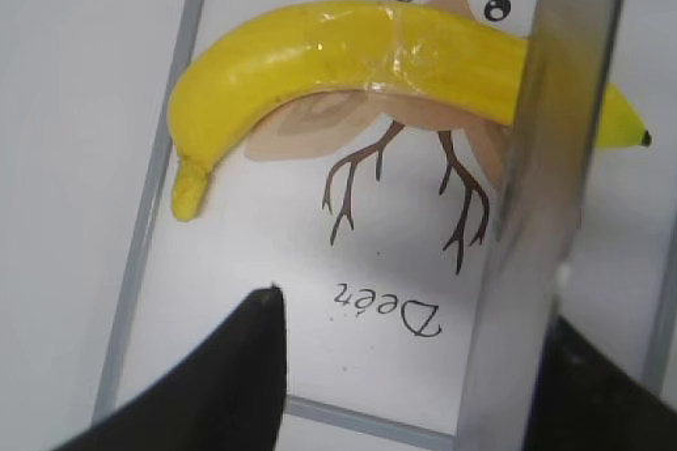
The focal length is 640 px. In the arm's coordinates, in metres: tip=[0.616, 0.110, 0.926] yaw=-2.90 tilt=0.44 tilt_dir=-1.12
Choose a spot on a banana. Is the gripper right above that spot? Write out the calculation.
Banana: at (292, 52)
Going straight down, the gripper lands at: (419, 270)
Gap right in the picture ≈ -0.045 m
Gap up in the picture ≈ 0.082 m
Picture right, in the arm's axes = (cos(yaw), sin(yaw)) = (cos(-2.90), sin(-2.90)) = (-0.971, -0.239)
Picture up, in the arm's axes = (-sin(yaw), cos(yaw)) = (0.239, -0.971)
Move = gap right × picture right + gap up × picture up = -0.045 × (-0.971, -0.239) + 0.082 × (0.239, -0.971) = (0.063, -0.069) m
Target = tip + move = (0.616, 0.110) + (0.063, -0.069) = (0.679, 0.041) m
Length of the move = √(0.063² + (-0.069)²) = 0.093 m
Lined up (within 0.02 m)? 0.093 ≥ 0.02, so no
